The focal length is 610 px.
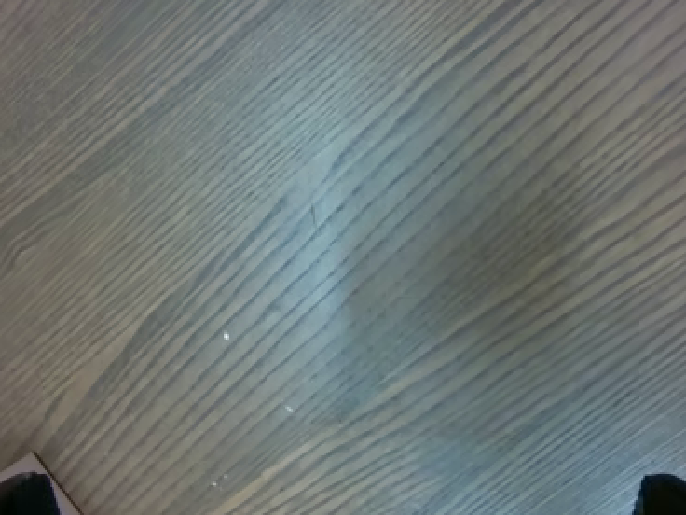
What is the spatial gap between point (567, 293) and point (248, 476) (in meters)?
0.219

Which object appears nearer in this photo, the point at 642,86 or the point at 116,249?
the point at 642,86

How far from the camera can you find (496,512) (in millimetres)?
353

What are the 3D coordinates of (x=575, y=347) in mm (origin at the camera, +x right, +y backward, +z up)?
(131, -340, -51)

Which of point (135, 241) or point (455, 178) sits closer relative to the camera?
point (455, 178)

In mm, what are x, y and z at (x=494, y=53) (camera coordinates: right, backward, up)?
(82, -333, 110)

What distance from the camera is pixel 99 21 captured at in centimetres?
35.7

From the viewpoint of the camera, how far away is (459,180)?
34.0 cm

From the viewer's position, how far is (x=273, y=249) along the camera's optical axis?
356 mm

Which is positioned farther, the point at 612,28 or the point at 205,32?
the point at 205,32

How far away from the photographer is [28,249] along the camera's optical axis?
1.224ft

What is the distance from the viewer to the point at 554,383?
1.126 ft

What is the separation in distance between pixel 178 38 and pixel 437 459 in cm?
28.9

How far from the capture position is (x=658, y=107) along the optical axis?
0.326m

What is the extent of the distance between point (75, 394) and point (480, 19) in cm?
32.9

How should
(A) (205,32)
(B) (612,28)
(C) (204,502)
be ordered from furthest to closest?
(C) (204,502) > (A) (205,32) > (B) (612,28)

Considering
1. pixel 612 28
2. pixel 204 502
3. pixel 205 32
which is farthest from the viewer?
pixel 204 502

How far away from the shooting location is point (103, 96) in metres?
0.360

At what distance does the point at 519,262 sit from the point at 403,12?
152 mm

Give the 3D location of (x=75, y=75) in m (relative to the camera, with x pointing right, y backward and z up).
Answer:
(-0.159, -0.361, 0.108)

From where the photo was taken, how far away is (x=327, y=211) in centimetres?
35.0

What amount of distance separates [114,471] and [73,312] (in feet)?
0.344

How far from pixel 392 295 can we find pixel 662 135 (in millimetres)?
169
